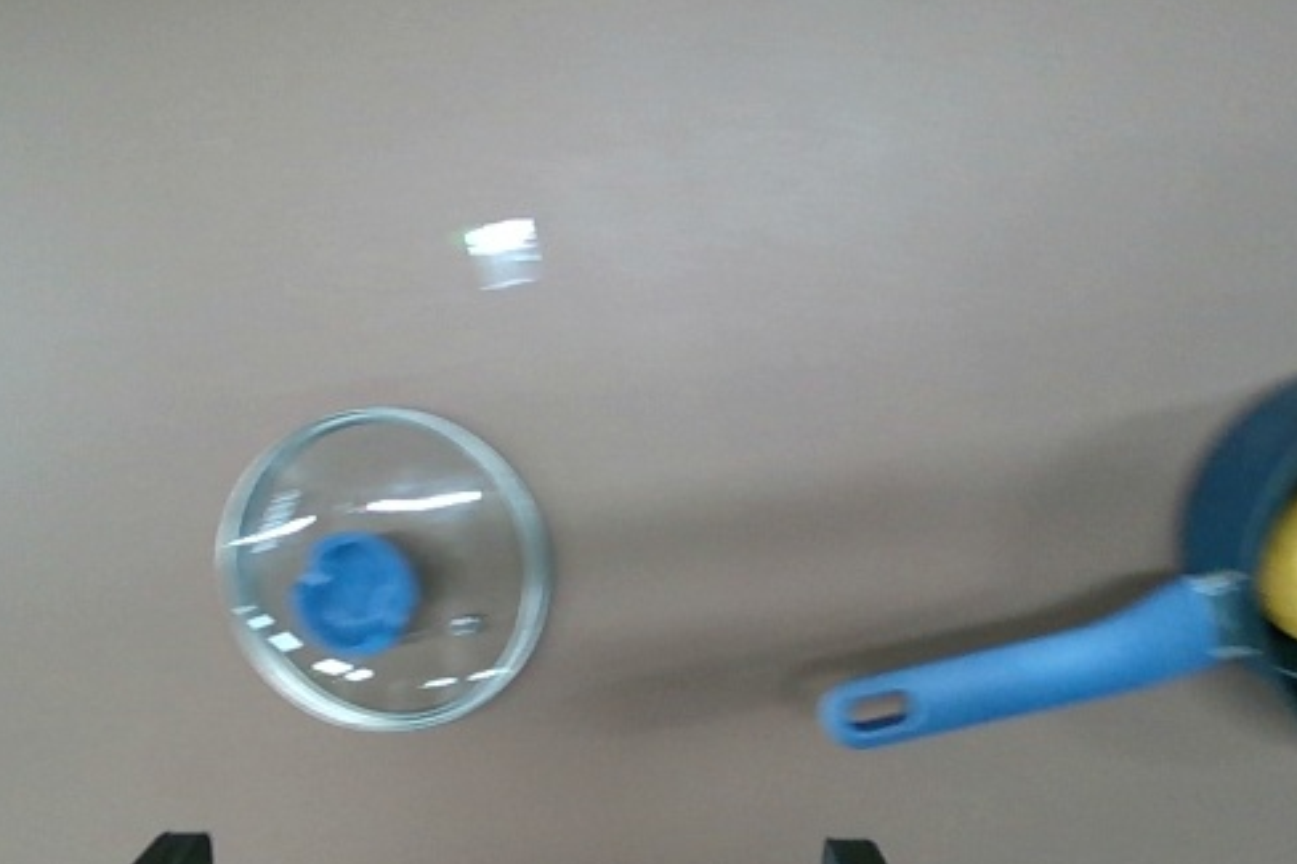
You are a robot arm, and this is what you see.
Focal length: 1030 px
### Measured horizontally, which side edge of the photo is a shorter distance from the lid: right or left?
left

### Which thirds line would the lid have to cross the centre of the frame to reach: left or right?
right

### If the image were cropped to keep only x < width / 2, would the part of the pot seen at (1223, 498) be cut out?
yes

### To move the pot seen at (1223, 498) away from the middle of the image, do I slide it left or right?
right

